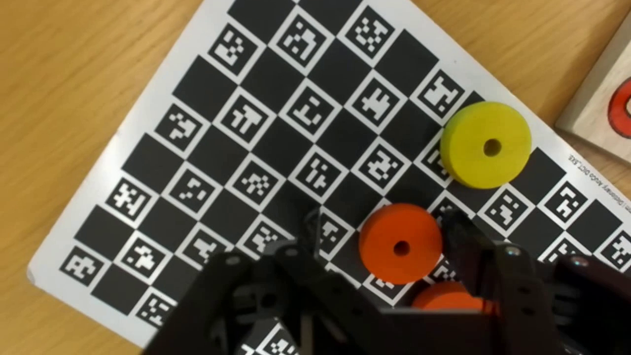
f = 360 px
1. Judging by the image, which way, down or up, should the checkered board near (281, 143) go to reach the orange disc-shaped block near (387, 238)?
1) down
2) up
1)
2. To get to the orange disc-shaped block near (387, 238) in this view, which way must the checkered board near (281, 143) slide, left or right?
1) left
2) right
2)
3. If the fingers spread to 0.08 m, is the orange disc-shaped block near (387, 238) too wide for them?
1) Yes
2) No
2)
